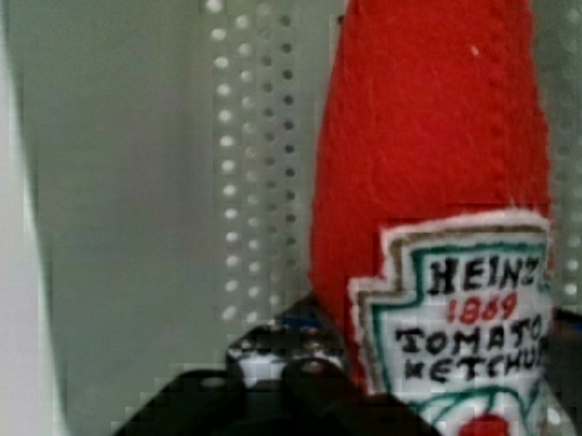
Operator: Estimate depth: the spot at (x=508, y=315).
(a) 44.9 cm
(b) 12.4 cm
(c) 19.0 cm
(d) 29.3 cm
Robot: (b)
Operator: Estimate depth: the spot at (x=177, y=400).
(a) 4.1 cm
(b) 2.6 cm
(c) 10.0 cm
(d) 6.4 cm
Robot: (c)
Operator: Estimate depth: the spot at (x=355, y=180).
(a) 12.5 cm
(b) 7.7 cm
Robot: (a)
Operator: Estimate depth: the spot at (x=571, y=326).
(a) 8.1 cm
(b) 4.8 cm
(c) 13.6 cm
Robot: (c)
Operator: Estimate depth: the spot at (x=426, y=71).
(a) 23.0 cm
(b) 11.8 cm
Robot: (b)
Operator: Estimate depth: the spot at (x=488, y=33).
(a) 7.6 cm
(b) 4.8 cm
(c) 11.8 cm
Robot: (c)
